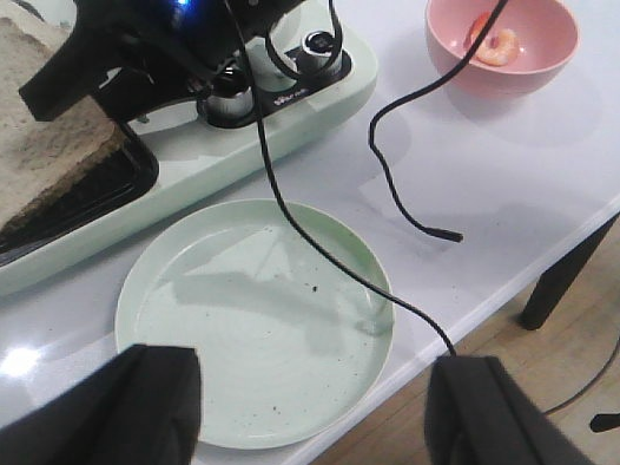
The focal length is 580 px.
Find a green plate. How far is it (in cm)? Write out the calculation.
Position in the image: (289, 336)
Endpoints: (150, 244), (343, 414)
Size in pixels = √((343 - 150)² + (414 - 244)²) = 257 px
Real size ≈ 17.8 cm
Distance from the camera = focal length · real size / size in pixels = 580 · 17.8 / 257 = 40.2 cm
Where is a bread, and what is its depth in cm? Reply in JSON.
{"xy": [8, 164], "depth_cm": 35.9}
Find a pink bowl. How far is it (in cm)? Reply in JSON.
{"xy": [543, 24], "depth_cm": 54.0}
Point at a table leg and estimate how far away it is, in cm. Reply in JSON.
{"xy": [556, 280], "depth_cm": 107.5}
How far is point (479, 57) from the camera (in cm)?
55.2
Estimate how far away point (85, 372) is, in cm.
38.2
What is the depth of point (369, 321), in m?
0.404
